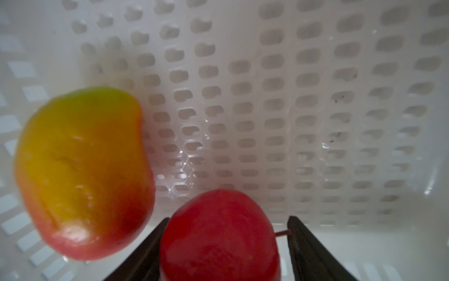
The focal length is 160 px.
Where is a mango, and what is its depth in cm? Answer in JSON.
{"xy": [82, 172], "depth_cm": 6.1}
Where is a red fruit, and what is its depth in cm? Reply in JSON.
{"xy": [219, 238], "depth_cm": 6.4}
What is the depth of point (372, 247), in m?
0.101
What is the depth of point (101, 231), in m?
0.068
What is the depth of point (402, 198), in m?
0.092
